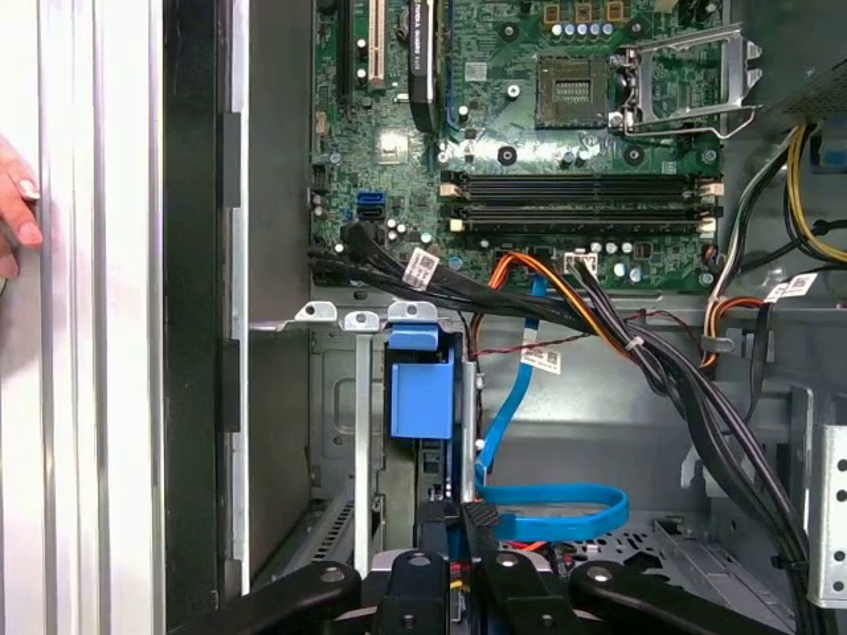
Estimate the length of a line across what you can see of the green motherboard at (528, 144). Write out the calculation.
Real size: about 24.7 cm
Endpoints: (312, 143), (720, 146)
Size in the image = sqrt((720 - 312)^2 + (146 - 143)^2) = 408 px
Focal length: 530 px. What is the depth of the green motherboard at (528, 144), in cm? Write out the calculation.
Distance from the camera = focal length * real size / size in the image = 530 * 24.7 / 408 = 32.1 cm
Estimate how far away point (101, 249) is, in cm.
36.1
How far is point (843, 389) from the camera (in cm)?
20.8
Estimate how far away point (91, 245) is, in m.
0.361
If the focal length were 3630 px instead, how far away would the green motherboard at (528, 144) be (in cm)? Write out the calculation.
Distance from the camera = focal length * real size / size in the image = 3630 * 24.7 / 408 = 219.8 cm
